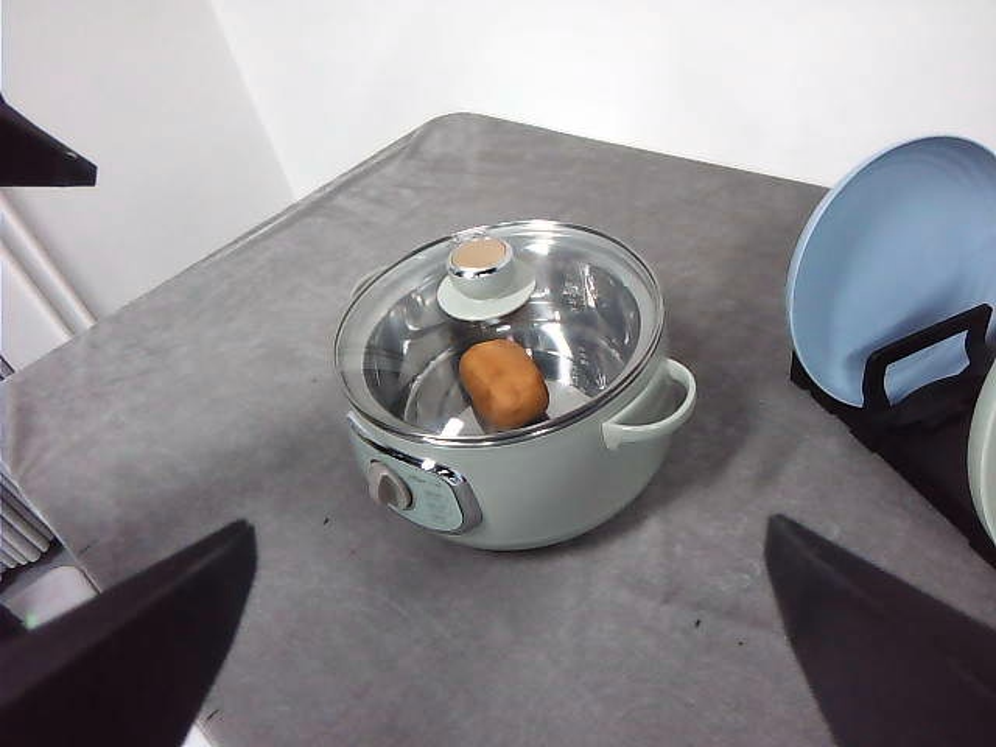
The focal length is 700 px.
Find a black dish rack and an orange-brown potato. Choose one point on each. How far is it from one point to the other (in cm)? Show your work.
Black dish rack: at (918, 434), depth ≈ 52.5 cm
Orange-brown potato: at (500, 374), depth ≈ 52.4 cm
Difference across the image ≈ 31.4 cm
Depth difference = 52.5 - 52.4 = 0.1 cm
Distance = √(difference across the image² + depth difference²) = √(31.4² + 0.1²) = 31.4 cm
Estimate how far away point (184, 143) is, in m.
1.517
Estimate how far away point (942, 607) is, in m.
0.083
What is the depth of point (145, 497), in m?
0.633
